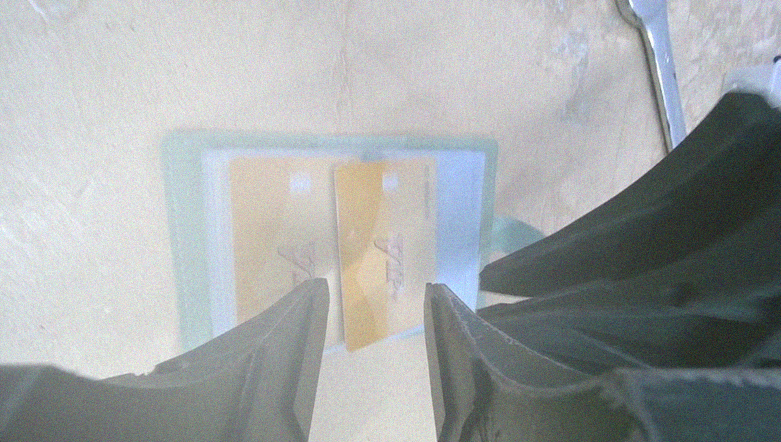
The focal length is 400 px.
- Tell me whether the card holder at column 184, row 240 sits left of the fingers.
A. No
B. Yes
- B.
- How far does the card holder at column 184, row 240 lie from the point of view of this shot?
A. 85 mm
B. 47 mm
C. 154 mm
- C.
